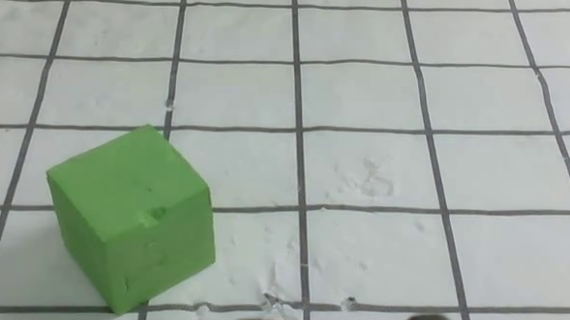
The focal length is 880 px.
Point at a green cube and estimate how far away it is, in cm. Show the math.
Position in the image: (134, 217)
Edge pixels: (96, 147), (176, 284)
Size in the image = √((176 - 96)² + (284 - 147)²) = 159 px
True size ≈ 4.7 cm
Depth = focal length × true size / size in the image = 880 × 4.7 / 159 = 26.0 cm
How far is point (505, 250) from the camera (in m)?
0.278
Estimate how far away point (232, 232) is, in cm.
28.1
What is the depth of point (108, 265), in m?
0.239
